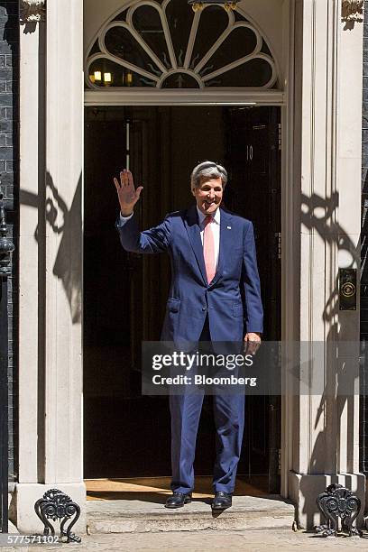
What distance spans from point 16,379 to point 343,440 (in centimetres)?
214

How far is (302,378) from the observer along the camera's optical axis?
8367mm

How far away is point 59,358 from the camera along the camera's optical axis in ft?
26.7

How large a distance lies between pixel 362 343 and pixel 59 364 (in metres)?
1.96

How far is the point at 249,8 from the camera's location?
857 centimetres

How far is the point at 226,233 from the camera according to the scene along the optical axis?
8.38 m

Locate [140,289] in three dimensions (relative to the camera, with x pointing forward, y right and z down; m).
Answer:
(11.48, -0.39, 0.12)

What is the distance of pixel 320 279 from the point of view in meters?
8.30

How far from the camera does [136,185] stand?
36.9ft

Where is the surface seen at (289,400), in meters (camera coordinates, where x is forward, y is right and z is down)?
(8.51, 0.70, 0.82)

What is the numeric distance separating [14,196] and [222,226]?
1355mm

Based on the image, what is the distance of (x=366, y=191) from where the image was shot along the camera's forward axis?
329 inches

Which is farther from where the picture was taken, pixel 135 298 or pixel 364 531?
pixel 135 298

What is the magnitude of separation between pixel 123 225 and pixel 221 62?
1.42m

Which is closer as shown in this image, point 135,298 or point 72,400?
point 72,400

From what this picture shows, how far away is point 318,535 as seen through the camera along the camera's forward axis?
8.18m

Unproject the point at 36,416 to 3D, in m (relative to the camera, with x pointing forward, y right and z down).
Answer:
(8.16, -0.93, 0.89)

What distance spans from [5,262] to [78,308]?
667mm

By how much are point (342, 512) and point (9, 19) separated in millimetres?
3742

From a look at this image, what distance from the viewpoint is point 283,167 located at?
28.1ft

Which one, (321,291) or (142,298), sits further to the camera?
(142,298)
